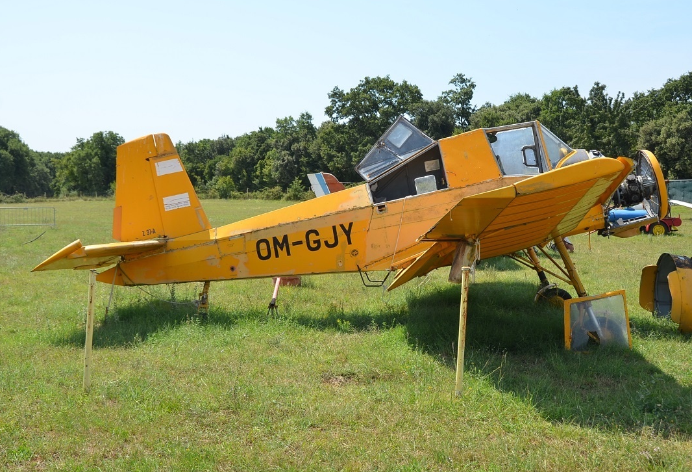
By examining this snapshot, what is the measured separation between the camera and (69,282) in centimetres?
1150

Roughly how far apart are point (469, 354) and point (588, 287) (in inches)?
200

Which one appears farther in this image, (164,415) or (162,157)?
(162,157)

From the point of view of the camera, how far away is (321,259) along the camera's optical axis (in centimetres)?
732

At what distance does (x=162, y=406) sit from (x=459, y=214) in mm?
3222

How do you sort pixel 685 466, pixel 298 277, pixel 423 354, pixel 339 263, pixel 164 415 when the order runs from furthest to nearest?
pixel 298 277 → pixel 339 263 → pixel 423 354 → pixel 164 415 → pixel 685 466

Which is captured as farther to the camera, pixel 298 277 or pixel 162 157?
pixel 298 277

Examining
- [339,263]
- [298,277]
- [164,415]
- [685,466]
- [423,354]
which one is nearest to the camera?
[685,466]

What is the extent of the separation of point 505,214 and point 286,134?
6750 cm

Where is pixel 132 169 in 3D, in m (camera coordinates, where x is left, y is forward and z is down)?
(3.04, 7.56, -0.95)

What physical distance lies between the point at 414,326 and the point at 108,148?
267 feet

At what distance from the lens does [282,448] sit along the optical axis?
4125mm

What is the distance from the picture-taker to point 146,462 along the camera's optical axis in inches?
155

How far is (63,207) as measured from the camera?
4412 cm

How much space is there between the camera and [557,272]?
480 inches

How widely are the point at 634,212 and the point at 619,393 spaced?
14.7 m

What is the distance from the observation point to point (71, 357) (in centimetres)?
631

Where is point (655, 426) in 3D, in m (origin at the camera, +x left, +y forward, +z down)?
(-2.54, 4.33, 1.56)

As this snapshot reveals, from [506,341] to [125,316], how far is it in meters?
5.49

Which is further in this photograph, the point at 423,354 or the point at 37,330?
the point at 37,330

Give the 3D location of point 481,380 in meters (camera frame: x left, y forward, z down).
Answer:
(-1.34, 5.26, 1.43)

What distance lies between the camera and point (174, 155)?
7749mm

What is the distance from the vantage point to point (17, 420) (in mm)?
4682
